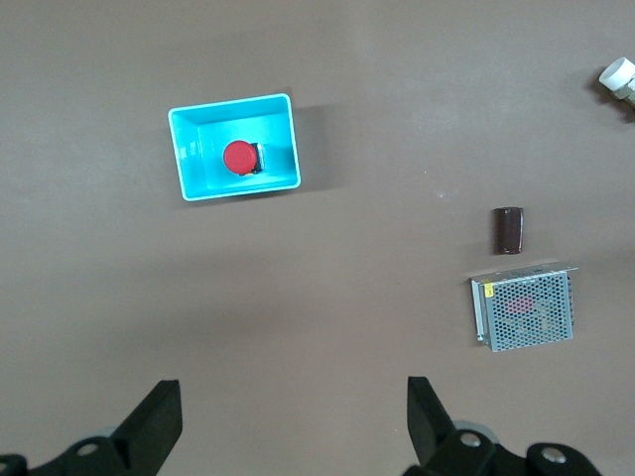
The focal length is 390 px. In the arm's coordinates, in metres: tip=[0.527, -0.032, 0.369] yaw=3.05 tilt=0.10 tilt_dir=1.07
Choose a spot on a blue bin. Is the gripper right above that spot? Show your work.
Blue bin: at (238, 188)
Spot straight below the gripper: (324, 237)
Error right in the picture ≈ -0.110 m
Error up in the picture ≈ 0.070 m
Picture right, in the arm's axes = (cos(yaw), sin(yaw)) = (cos(3.05), sin(3.05)) = (-0.996, 0.091)
Picture up, in the arm's axes = (-sin(yaw), cos(yaw)) = (-0.091, -0.996)
Move = error right × picture right + error up × picture up = -0.110 × (-0.996, 0.091) + 0.070 × (-0.091, -0.996) = (0.103, -0.080) m
Target = tip + move = (0.527, -0.032) + (0.103, -0.080) = (0.630, -0.112) m
Length of the move = √(0.103² + (-0.080)²) = 0.130 m
Lined up (within 0.02 m)? 0.130 ≥ 0.02, so no
